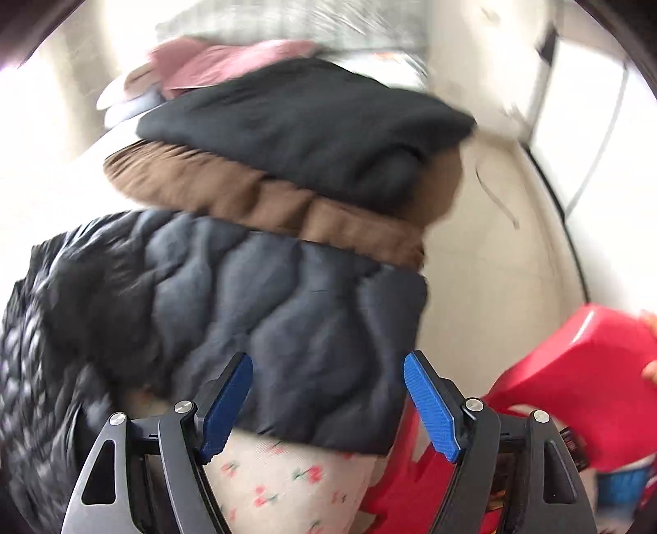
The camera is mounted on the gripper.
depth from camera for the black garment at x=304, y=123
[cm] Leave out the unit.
17.8

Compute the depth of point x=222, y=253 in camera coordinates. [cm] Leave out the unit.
19.5

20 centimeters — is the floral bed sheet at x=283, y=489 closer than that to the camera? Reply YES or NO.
YES

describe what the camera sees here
A gripper with blue pads faces a bed piled with dark and brown folded clothes or bedding, with a red plastic object on the right and a pale tiled floor beside the bed.

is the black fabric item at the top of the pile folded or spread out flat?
It's folded.

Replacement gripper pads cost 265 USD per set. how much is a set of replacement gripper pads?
A set costs 265 USD.

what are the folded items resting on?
They're on a bed with a white sheet that has a small red print.

